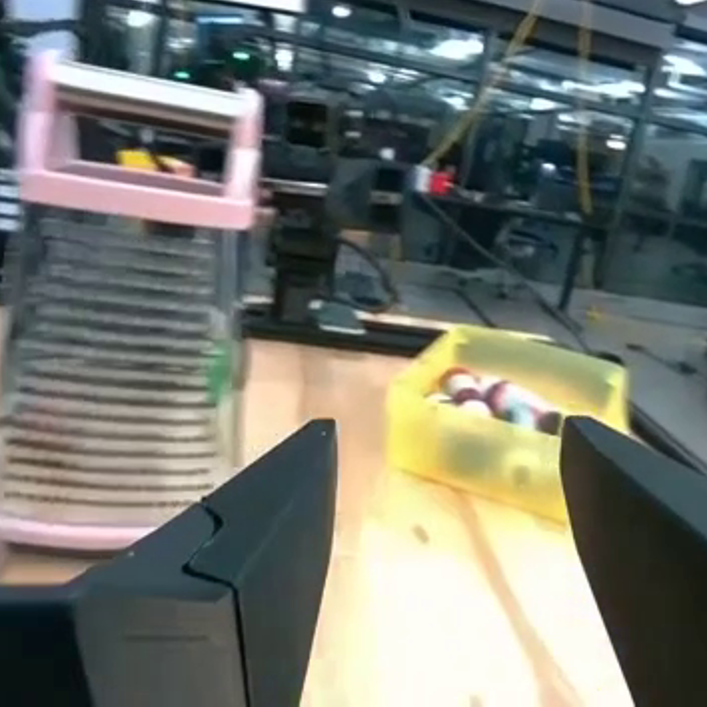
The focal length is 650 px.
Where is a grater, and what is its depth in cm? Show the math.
Position in the image: (114, 420)
Edge pixels: (100, 549), (156, 81)
Size in pixels = √((156 - 100)² + (549 - 81)²) = 471 px
Actual size ≈ 25.1 cm
Depth = focal length · actual size / size in pixels = 650 · 25.1 / 471 = 34.6 cm
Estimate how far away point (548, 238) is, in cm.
513.1
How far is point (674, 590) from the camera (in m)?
0.073
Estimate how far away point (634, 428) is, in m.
0.694
